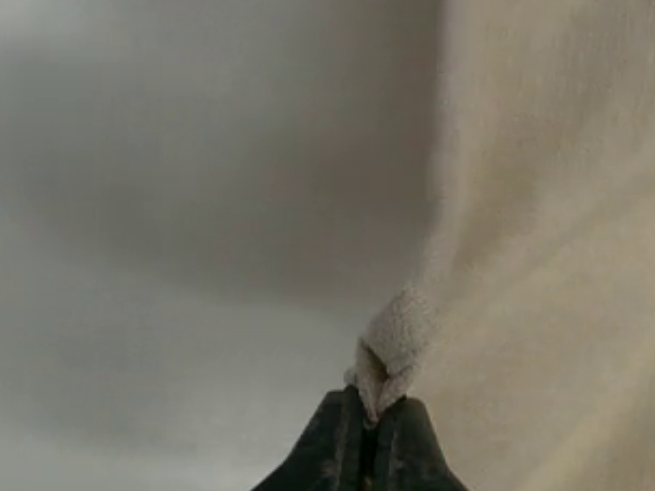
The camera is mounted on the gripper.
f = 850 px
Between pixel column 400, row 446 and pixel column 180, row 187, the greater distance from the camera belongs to pixel column 180, row 187.
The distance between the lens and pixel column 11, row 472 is 261 mm.
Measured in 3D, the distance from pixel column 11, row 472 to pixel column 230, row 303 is 83 mm.
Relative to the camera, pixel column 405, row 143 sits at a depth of 288 mm.
